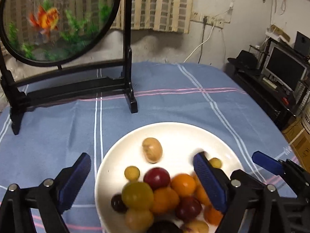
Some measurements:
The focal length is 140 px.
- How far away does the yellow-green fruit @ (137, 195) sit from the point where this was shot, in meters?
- The depth is 0.141 meters.
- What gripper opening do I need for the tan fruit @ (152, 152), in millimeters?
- 32 millimeters
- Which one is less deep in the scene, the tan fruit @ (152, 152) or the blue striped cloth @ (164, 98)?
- The tan fruit is closer.
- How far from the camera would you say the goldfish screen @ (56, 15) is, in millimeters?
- I'd say 203 millimeters.
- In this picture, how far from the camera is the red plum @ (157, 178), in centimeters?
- It's roughly 18.4 centimeters from the lens.
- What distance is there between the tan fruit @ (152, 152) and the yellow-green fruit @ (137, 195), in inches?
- About 3.4 inches.
